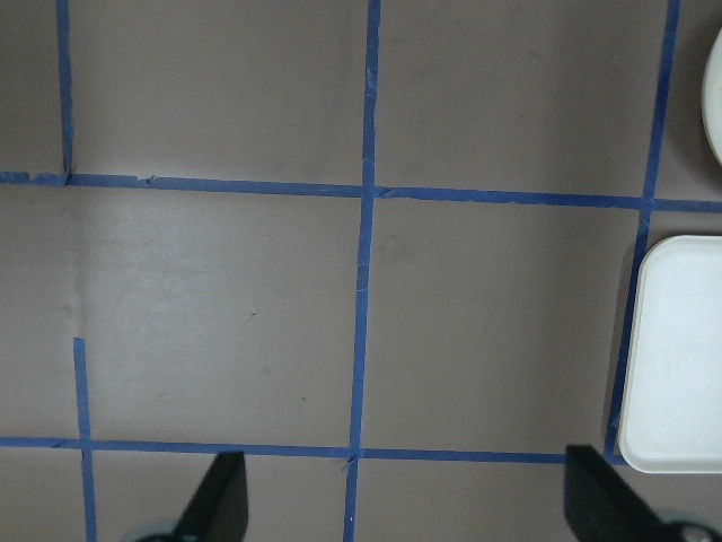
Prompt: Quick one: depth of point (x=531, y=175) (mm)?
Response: About 442 millimeters.

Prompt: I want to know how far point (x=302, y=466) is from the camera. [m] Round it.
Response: About 0.49 meters.

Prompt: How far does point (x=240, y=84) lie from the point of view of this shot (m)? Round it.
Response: About 0.42 meters.

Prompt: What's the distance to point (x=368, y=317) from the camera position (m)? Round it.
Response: About 0.46 meters.

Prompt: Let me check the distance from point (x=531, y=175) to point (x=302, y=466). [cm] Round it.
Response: About 33 centimeters.

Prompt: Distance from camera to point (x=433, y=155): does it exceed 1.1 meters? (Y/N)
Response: N.

